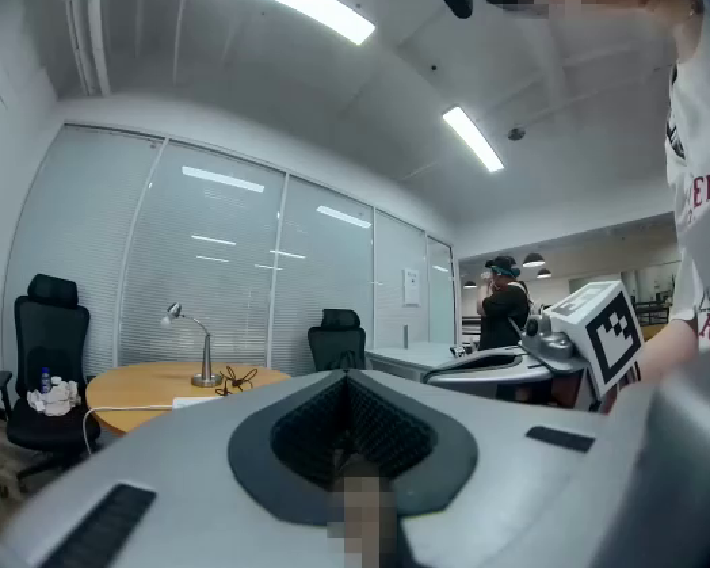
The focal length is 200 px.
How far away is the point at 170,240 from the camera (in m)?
1.091

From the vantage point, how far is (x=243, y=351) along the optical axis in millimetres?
1351

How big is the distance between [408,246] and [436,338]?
145.1cm

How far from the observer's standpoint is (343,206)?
2101 mm

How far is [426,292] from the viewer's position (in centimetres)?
288.6

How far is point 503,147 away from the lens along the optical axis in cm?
224.9

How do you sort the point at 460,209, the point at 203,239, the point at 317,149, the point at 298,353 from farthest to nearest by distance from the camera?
1. the point at 460,209
2. the point at 317,149
3. the point at 298,353
4. the point at 203,239

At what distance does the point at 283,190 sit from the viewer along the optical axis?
1.678 m

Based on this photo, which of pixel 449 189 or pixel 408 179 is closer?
pixel 408 179

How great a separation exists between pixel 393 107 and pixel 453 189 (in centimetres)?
193.0

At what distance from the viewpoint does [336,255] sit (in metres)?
1.968

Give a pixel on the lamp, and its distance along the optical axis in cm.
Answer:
(206,368), 80.1 cm

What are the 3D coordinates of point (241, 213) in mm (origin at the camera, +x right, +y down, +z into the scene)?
(-904, -560, 1438)

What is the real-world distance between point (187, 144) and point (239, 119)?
593mm

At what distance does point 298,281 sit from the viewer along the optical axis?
1.693 metres

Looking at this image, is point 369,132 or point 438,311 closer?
point 369,132

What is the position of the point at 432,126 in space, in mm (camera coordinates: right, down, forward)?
(1064, -2069, 2198)

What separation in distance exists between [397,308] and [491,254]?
7.637 ft
